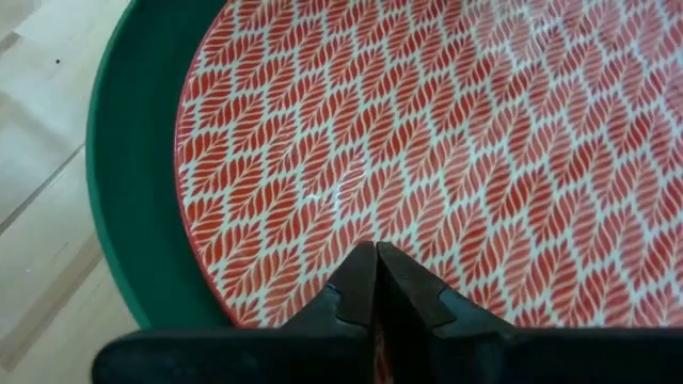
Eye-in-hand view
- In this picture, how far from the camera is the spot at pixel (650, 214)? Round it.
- about 12 cm
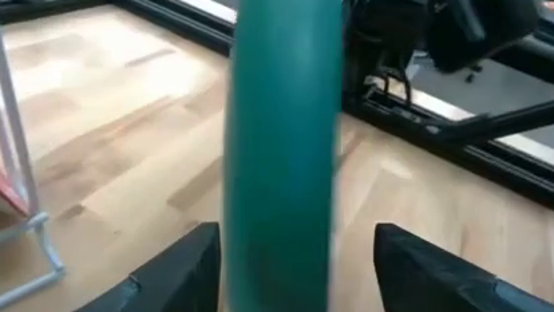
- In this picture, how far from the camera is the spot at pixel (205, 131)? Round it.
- about 42 cm
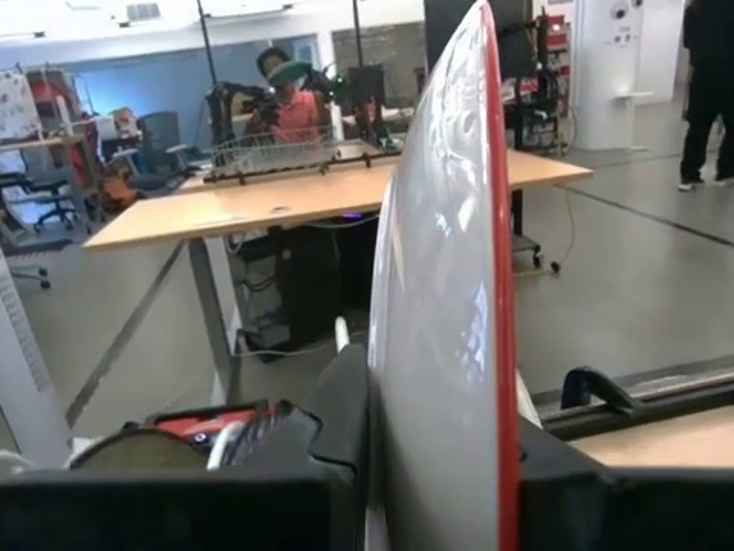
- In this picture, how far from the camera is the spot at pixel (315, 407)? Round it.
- about 7 cm
